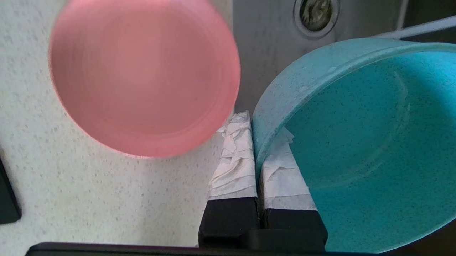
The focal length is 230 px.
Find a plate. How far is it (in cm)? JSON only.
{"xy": [142, 75], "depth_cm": 27.6}
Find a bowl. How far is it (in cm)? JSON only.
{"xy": [356, 142], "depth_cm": 17.1}
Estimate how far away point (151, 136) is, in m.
0.295
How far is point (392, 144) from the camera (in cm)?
17.0
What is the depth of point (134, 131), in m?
0.289
